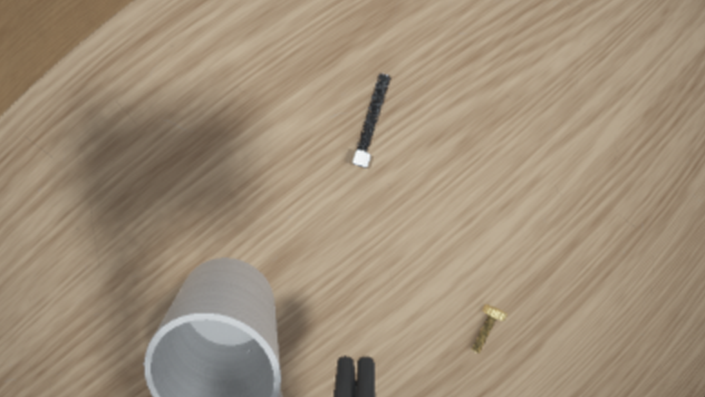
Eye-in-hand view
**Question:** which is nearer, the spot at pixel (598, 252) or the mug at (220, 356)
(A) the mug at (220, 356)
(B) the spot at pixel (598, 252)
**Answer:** (A)

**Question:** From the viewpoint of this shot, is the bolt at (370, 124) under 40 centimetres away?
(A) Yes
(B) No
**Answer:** (A)

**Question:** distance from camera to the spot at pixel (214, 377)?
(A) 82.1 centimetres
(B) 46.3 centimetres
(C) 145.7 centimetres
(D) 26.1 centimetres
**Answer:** (D)

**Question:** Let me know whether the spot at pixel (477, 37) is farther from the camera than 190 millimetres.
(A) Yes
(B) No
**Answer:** (A)

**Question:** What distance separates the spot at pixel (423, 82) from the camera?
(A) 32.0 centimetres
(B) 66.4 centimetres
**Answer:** (A)

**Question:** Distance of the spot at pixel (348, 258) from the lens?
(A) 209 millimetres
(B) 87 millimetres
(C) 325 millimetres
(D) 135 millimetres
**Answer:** (C)

